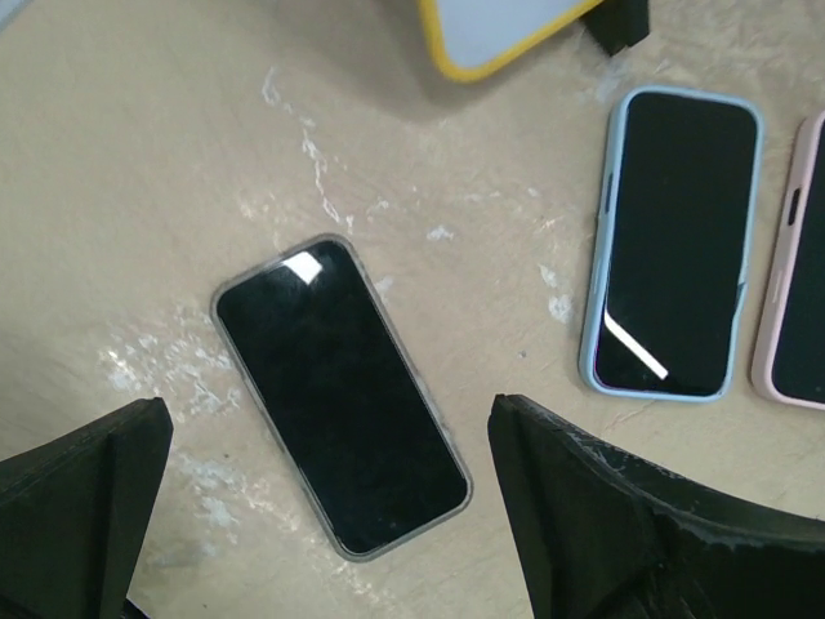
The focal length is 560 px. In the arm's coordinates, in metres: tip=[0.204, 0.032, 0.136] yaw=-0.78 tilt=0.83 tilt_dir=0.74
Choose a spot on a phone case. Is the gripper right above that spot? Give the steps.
Phone case: at (805, 154)
Going straight down, the gripper lands at: (327, 365)
Error right in the image ≈ 0.235 m
Error up in the image ≈ 0.105 m
Image right, in the arm's axes = (cos(yaw), sin(yaw)) = (cos(-0.78), sin(-0.78)) = (0.711, -0.703)
Image up, in the arm's axes = (-sin(yaw), cos(yaw)) = (0.703, 0.711)
Move = error right · image right + error up · image up = 0.235 · (0.711, -0.703) + 0.105 · (0.703, 0.711) = (0.241, -0.091) m
New position = tip + move = (0.204, 0.032) + (0.241, -0.091) = (0.445, -0.059) m
Distance to move = √(0.241² + (-0.091)²) = 0.258 m
Lined up (within 0.02 m)? 0.258 ≥ 0.02, so no
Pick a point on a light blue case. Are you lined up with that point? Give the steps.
Light blue case: at (615, 141)
Going straight down, the gripper lands at: (327, 365)
Error right in the image ≈ 0.138 m
Error up in the image ≈ 0.109 m
Image right, in the arm's axes = (cos(yaw), sin(yaw)) = (cos(-0.78), sin(-0.78)) = (0.711, -0.703)
Image up, in the arm's axes = (-sin(yaw), cos(yaw)) = (0.703, 0.711)
Move = error right · image right + error up · image up = 0.138 · (0.711, -0.703) + 0.109 · (0.703, 0.711) = (0.175, -0.020) m
New position = tip + move = (0.204, 0.032) + (0.175, -0.020) = (0.379, 0.012) m
Distance to move = √(0.175² + (-0.020)²) = 0.176 m
Lined up (within 0.02 m)? 0.176 ≥ 0.02, so no
